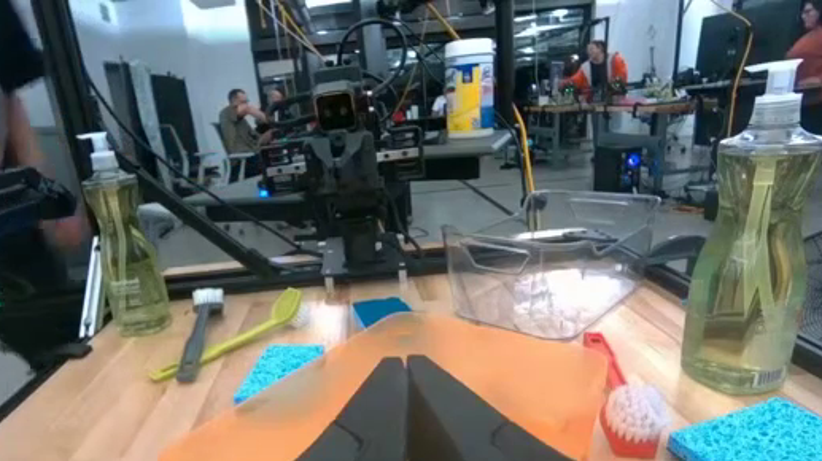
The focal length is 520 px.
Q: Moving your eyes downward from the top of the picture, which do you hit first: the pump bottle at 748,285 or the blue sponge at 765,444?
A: the pump bottle
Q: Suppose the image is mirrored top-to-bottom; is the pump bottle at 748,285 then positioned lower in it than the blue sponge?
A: yes
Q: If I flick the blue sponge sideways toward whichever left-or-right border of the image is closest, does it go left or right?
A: right
